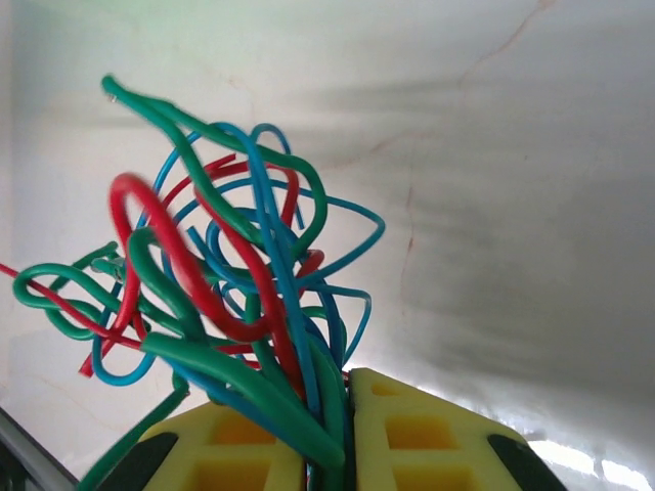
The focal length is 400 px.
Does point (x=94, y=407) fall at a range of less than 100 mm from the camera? No.
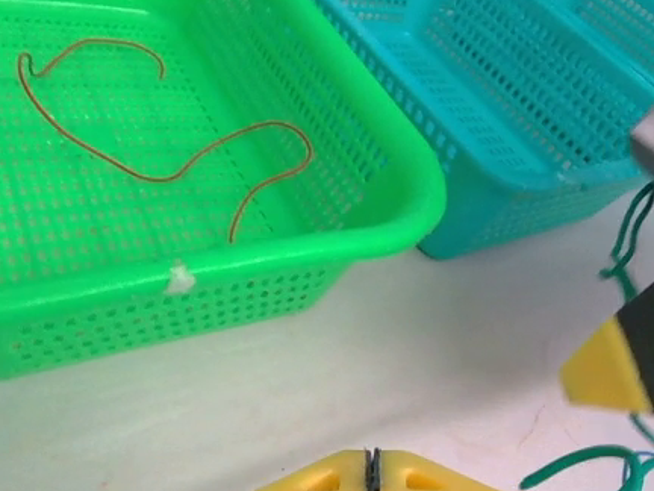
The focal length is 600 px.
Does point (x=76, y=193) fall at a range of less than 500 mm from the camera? Yes.
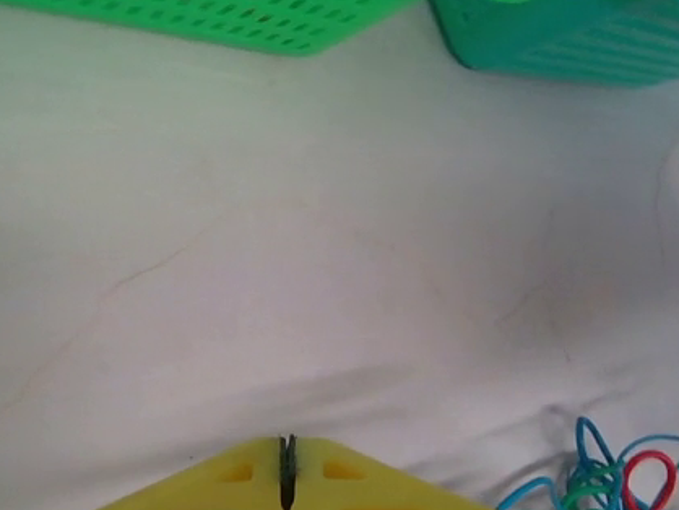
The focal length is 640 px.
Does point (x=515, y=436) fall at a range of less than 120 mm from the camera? No.
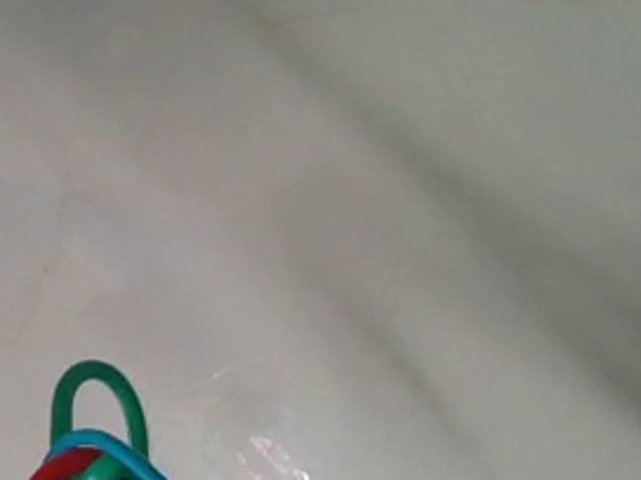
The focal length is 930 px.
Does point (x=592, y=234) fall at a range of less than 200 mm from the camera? Yes.
